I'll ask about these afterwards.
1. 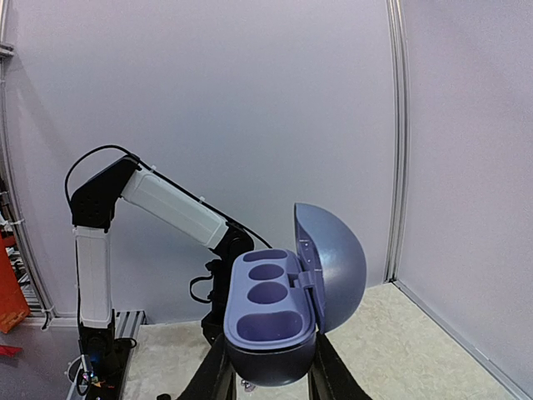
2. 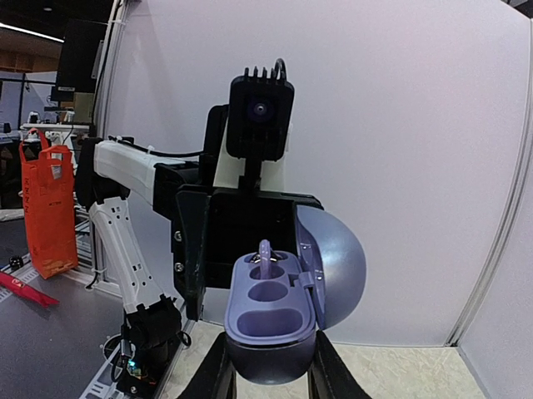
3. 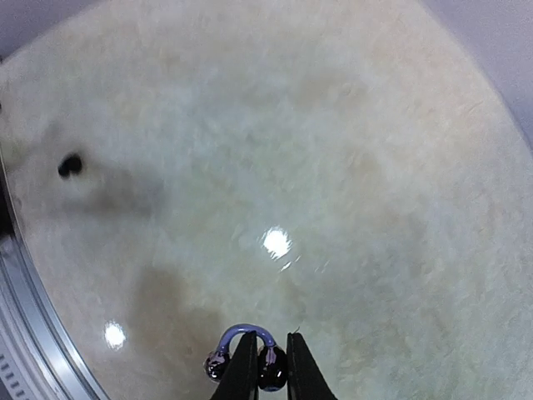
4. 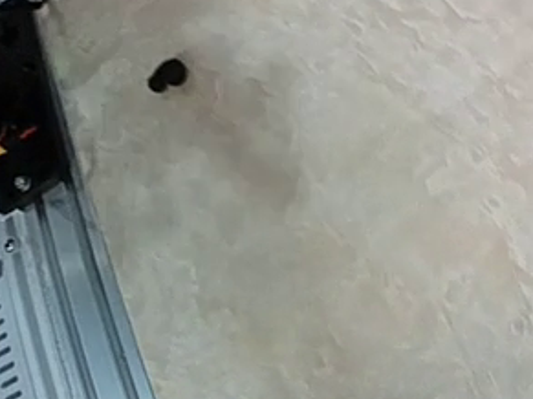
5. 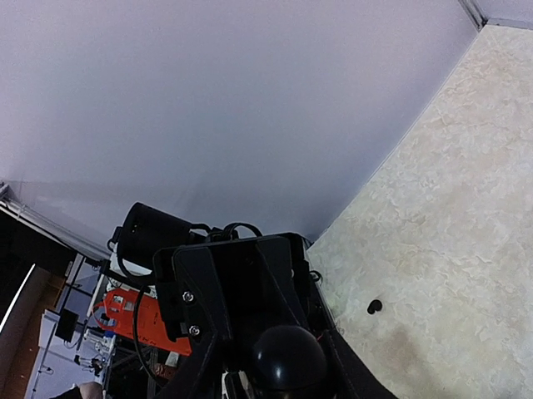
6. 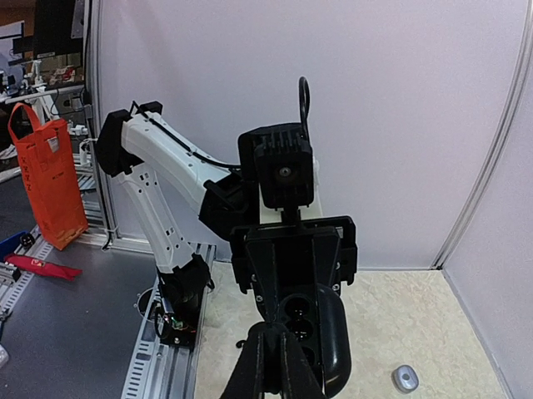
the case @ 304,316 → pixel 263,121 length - 19.9 inches
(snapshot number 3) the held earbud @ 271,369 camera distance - 3.3 inches
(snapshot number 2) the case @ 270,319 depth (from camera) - 3.1 inches
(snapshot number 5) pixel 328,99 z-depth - 21.0 inches
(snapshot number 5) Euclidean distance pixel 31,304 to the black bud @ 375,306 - 187.5 inches
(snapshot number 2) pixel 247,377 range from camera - 2.8 inches
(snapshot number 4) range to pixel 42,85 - 17.9 inches
